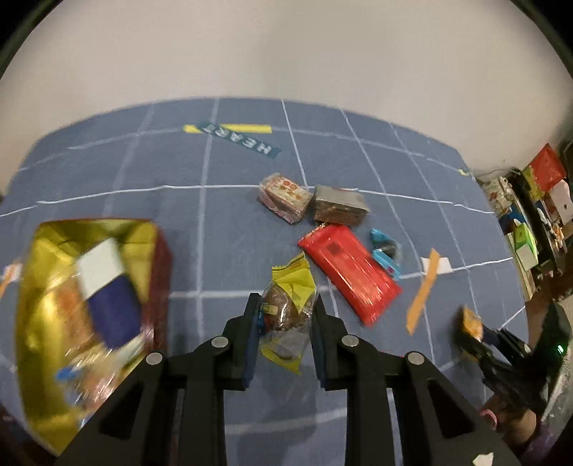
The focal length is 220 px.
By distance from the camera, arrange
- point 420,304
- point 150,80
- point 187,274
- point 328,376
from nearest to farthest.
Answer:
point 328,376 < point 187,274 < point 420,304 < point 150,80

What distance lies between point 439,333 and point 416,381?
0.755 feet

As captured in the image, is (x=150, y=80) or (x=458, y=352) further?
(x=150, y=80)

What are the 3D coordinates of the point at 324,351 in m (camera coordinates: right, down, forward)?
(0.014, 0.039, 0.072)

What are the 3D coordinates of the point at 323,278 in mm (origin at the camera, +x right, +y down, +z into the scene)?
(38, 34, 216)

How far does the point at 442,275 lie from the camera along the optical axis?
249mm

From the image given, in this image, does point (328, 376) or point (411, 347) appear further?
point (411, 347)

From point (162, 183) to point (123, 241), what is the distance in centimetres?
8.8

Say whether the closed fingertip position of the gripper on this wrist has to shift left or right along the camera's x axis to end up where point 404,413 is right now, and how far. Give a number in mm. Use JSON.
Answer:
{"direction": "right", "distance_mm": 38}

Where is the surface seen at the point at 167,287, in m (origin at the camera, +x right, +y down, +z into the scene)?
(-0.104, 0.038, 0.173)

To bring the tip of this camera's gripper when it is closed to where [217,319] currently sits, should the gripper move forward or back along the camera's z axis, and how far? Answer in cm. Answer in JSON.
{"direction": "forward", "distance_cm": 4.8}

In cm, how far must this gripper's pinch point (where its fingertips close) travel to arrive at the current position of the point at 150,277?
9.6

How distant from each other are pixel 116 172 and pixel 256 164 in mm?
200

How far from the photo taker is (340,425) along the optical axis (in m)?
0.149

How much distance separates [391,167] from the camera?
331 mm

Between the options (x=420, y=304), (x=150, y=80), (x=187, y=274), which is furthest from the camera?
(x=150, y=80)

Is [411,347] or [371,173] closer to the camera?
[411,347]

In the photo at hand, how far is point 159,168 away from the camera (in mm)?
241

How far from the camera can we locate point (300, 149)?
0.990 feet

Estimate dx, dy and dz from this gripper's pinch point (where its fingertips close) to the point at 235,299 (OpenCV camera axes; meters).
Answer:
(-0.045, 0.015, 0.060)

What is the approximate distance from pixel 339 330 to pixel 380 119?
50.0 centimetres

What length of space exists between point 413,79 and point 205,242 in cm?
51.3

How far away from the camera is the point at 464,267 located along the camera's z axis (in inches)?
10.48

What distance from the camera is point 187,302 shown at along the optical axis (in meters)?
0.179

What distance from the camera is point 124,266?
0.551ft

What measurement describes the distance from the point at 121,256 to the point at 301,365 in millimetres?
198

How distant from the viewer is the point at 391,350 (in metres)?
0.191
